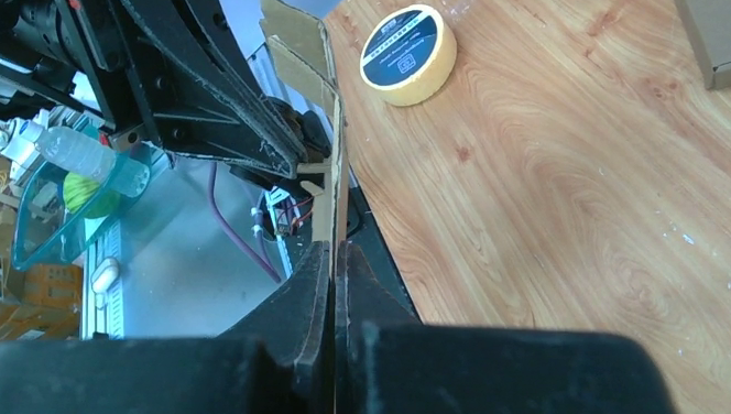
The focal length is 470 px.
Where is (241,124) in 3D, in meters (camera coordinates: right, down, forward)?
(-0.061, -0.040, 0.226)

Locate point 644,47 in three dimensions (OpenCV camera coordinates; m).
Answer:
(0.235, -0.134, 0.410)

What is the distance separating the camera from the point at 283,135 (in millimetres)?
222

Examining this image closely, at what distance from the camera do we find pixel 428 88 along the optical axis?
20.22 inches

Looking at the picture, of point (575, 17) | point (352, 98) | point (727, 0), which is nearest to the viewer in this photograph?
point (727, 0)

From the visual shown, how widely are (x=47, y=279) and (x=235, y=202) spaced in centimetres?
237.7

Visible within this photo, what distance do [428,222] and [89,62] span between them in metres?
0.338

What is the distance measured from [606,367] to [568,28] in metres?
0.492

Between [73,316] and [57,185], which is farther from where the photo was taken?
[73,316]

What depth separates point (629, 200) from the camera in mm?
379

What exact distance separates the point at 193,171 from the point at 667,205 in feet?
2.109

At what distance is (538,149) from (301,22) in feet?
1.116

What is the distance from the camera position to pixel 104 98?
8.74 inches

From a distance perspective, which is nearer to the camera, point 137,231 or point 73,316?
point 137,231

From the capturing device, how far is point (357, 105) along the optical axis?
590mm

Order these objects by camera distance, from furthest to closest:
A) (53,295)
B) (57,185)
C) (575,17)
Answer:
(53,295) > (57,185) > (575,17)

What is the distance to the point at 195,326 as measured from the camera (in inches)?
24.61

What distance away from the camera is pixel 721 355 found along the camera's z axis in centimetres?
31.9

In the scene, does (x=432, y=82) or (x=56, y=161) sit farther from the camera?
(x=56, y=161)

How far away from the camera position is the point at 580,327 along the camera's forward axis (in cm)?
37.0

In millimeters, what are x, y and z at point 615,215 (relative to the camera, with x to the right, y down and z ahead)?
(194, 6, 381)

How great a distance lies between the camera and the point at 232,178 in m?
0.684

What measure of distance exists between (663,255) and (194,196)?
617 mm
